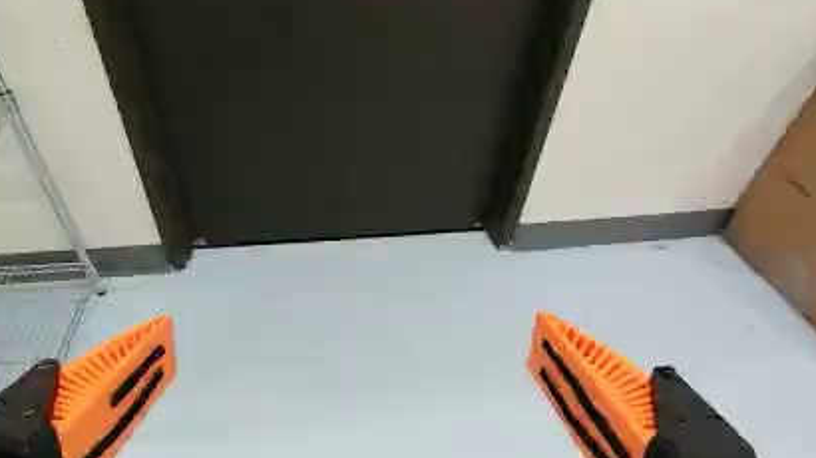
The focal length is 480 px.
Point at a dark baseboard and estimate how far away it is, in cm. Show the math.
Position in the image: (621, 231)
Edge pixels: (511, 238), (728, 221)
Size in the image = √((728 − 511)² + (238 − 221)²) = 218 px
True size ≈ 65.6 cm
Distance = focal length × true size / size in the image = 480 × 65.6 / 218 = 144.4 cm
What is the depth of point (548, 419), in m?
0.981
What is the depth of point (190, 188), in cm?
124.1
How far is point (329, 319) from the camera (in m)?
1.170
